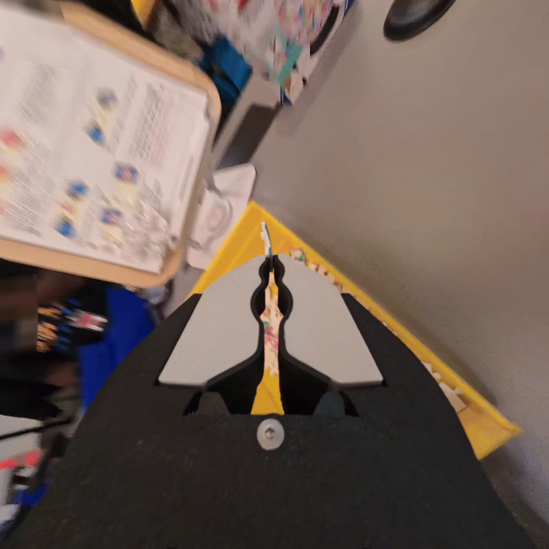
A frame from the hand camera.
Of the two, the point at 93,289 and the point at 383,264, which one is farther back?
the point at 93,289
camera to the point at 509,363 distance pls
approx. 18.8 cm
Depth check: is the point at 544,38 in front of the point at 223,161 from the camera's point of view? Return a boolean.
true
is the point at 239,232 further away than 40 cm from cam
Return a boolean.
false
I want to know how far the point at 51,414 is from the camera.
approx. 193.3 cm
How far is it from the point at 509,363 over to the point at 544,38?
approx. 30.6 cm
